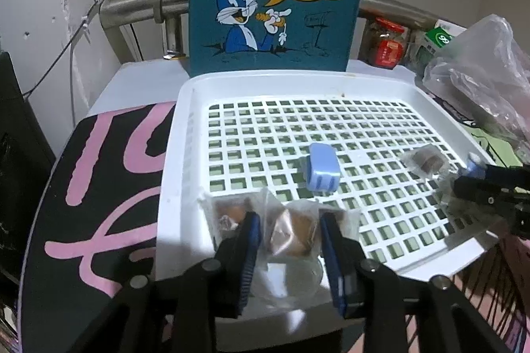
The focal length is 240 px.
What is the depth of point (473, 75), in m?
0.33
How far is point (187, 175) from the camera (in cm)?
15.5
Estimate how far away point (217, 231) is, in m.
0.13
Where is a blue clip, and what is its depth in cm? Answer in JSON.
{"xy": [321, 177], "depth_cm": 16.1}
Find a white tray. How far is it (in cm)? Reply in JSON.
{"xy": [242, 129], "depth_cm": 22.5}
